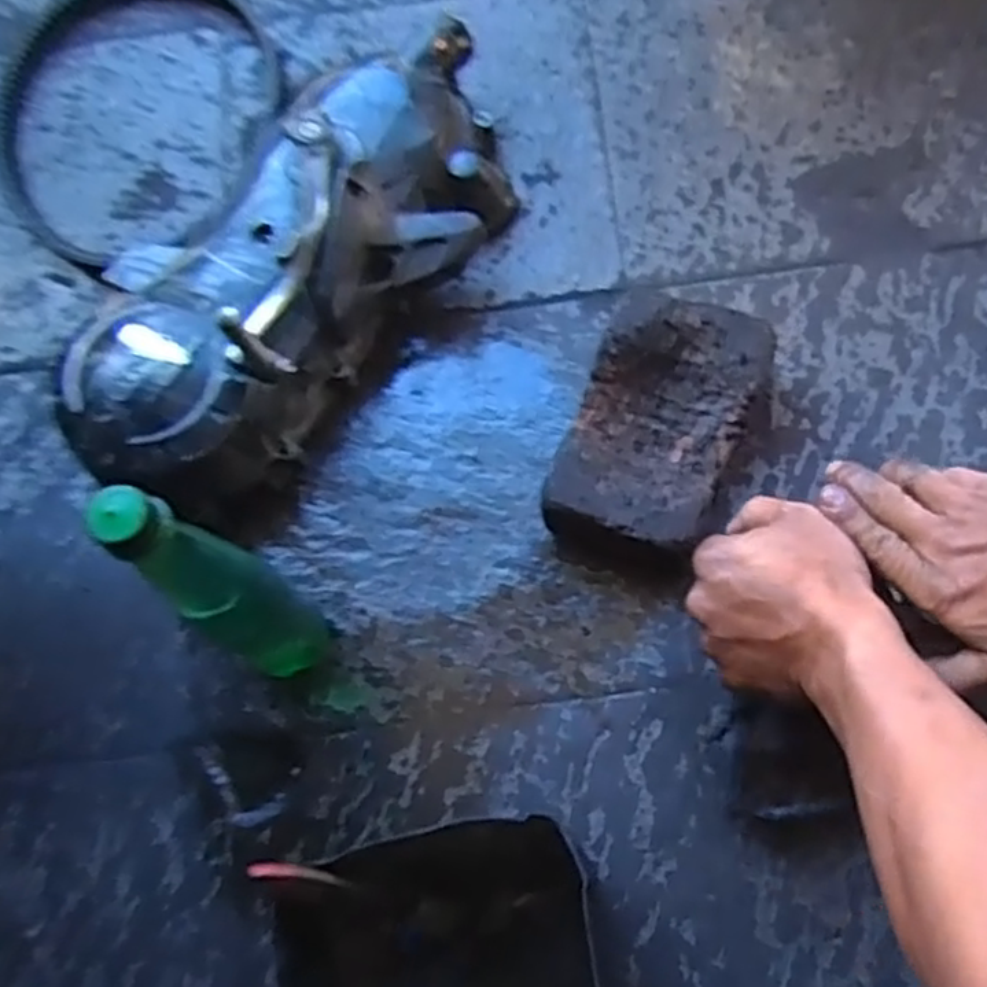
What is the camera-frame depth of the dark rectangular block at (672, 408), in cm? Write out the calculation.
Edge pixels: (710, 304), (614, 544)
Real span across the line of sight: about 17.4 cm
Span in the image = sqrt((710 - 614)^2 + (544 - 304)^2) = 258 px
Focal length: about 950 px
Distance = focal length * real span / span in the image = 950 * 17.4 / 258 = 64.1 cm
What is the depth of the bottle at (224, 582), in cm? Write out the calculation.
Edge pixels: (92, 496), (326, 663)
Real span across the line of sight: about 16.1 cm
Span in the image = sqrt((326 - 92)^2 + (663 - 496)^2) = 287 px
Distance = focal length * real span / span in the image = 950 * 16.1 / 287 = 53.3 cm
